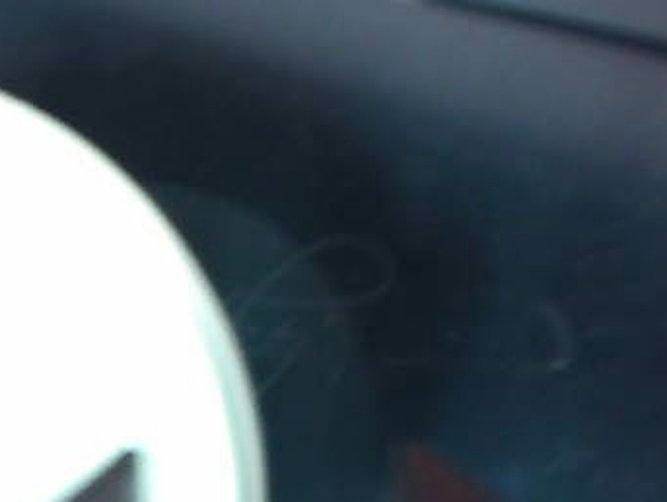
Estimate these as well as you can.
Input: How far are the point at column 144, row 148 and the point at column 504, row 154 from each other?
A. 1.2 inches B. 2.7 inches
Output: B. 2.7 inches
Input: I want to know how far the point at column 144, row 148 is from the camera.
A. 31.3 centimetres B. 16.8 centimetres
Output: B. 16.8 centimetres
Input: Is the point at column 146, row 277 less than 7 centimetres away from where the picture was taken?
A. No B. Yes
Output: A. No
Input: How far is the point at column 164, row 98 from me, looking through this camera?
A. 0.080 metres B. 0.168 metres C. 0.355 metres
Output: B. 0.168 metres
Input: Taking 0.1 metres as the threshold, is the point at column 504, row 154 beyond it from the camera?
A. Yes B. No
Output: A. Yes
